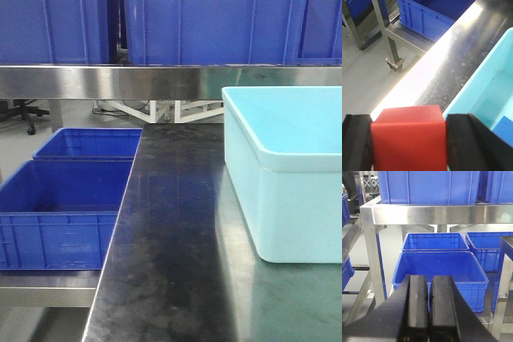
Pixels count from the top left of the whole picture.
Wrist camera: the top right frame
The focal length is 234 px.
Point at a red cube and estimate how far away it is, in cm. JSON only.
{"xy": [408, 146], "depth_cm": 10.3}
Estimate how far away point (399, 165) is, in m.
0.10
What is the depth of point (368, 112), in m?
1.25
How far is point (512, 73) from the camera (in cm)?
41.0
